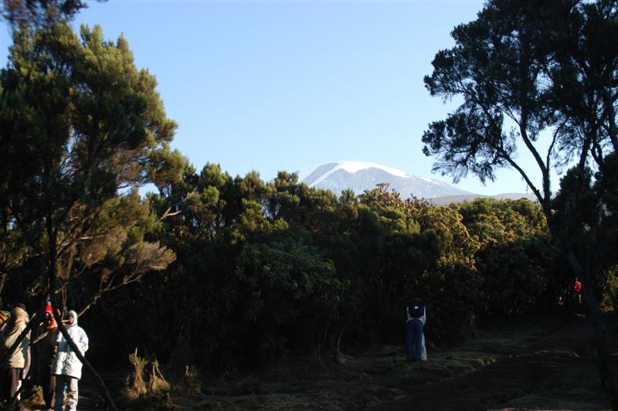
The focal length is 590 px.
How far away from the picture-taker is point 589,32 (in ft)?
33.0

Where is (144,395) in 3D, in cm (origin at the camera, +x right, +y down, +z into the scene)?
(-278, 323, 991)

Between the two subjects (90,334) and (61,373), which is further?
(90,334)

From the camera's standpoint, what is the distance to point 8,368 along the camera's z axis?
8750 millimetres

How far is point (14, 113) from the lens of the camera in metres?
7.81

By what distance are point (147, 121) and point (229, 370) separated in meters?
6.03

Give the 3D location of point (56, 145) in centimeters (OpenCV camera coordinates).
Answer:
(-353, -84, 819)

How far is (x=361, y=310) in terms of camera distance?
15.1 metres

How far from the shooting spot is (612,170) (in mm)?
10766

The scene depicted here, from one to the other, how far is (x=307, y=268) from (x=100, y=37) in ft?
20.8

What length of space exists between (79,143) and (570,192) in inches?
422

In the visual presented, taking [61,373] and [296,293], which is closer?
[61,373]

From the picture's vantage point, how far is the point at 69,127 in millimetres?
8531

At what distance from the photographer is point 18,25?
607cm

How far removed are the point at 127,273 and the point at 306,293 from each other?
12.3ft

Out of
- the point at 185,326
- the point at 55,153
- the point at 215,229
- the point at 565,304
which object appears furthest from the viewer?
the point at 565,304

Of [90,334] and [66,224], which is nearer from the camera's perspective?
[66,224]

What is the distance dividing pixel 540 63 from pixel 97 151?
7.71 meters

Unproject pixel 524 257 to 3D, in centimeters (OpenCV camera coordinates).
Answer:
(778, 188, 2116)

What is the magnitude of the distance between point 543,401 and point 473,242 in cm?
925

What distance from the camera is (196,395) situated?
1059 cm

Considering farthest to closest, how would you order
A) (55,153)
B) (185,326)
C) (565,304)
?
1. (565,304)
2. (185,326)
3. (55,153)

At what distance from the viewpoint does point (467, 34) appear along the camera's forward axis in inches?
447
